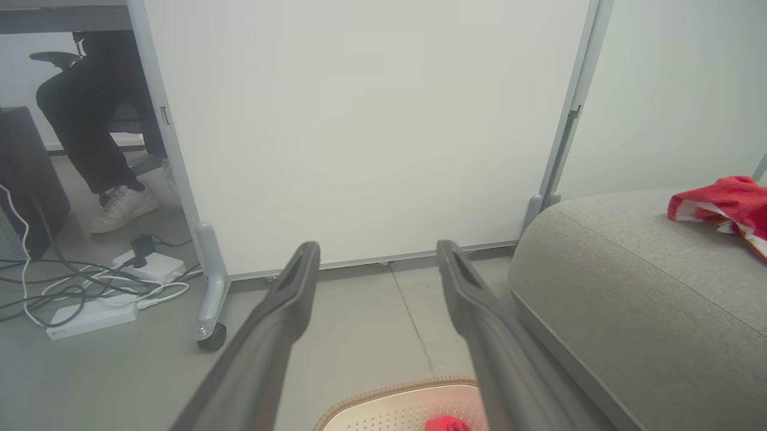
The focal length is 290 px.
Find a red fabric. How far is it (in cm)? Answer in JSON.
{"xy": [701, 201], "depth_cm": 42.7}
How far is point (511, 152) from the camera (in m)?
0.807
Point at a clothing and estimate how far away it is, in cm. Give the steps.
Pixel: (81, 94)
Edges: (82, 58), (117, 185)
Size in pixels = √((117 − 82)² + (185 − 58)²) = 132 px
Real size ≈ 44.8 cm
Depth = focal length × real size / size in pixels = 290 × 44.8 / 132 = 98.4 cm
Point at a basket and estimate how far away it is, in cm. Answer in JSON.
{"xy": [392, 409], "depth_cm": 42.6}
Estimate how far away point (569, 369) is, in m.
0.548
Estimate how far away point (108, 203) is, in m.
1.111
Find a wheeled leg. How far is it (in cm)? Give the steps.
Pixel: (211, 331)
Edges: (212, 351), (213, 230)
Size in pixels = √((213 − 212)² + (351 − 230)²) = 121 px
Real size ≈ 26.6 cm
Depth = focal length × real size / size in pixels = 290 × 26.6 / 121 = 63.8 cm
